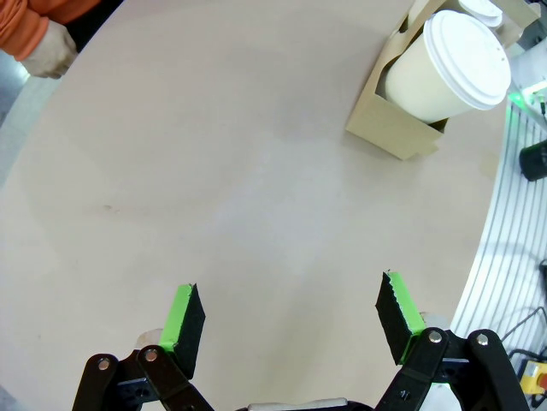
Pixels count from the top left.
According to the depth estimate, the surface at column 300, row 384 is 31 cm from the camera.
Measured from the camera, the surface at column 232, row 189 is 34 cm away.
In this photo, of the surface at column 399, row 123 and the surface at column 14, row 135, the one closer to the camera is the surface at column 399, row 123.
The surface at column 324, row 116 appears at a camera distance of 36 cm.
